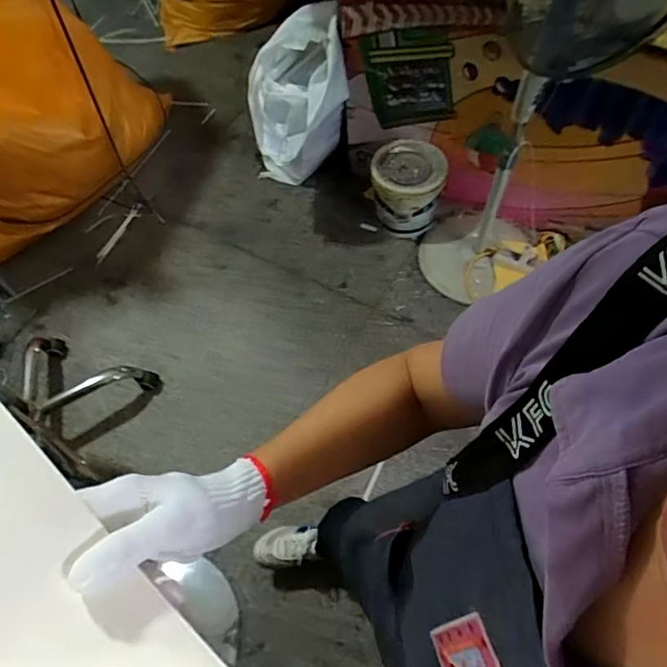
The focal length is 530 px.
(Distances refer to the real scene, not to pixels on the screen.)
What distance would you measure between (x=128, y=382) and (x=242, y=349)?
1.130ft

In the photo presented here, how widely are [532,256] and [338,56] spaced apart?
2.777 ft

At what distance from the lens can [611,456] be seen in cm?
21.6

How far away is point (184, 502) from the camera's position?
36.3 centimetres

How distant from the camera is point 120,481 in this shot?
0.36 meters

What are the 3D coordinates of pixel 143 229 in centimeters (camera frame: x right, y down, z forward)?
(-68.8, -37.8, 191.0)

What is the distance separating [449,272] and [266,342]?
637mm

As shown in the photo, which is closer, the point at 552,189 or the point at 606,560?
the point at 606,560

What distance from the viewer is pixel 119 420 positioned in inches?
60.16

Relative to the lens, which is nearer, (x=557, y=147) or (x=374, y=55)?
(x=557, y=147)

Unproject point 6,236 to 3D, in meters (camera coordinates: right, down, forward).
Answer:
(-1.055, -0.312, 1.699)

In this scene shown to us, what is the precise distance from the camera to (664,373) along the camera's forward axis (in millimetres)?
221

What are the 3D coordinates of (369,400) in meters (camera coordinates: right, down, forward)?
(0.030, 0.056, 0.440)

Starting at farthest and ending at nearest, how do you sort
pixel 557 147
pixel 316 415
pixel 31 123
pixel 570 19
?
pixel 31 123 → pixel 557 147 → pixel 570 19 → pixel 316 415

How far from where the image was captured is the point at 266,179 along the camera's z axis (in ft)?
6.47

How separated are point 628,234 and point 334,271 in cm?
147.9

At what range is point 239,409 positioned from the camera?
155.8 centimetres

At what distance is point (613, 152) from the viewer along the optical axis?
1.38 meters

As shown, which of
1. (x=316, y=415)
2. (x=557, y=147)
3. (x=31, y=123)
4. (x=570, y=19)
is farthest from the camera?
(x=31, y=123)

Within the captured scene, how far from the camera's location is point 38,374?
1.60 meters

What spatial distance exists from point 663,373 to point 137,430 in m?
1.46

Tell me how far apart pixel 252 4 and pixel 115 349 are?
5.412 feet
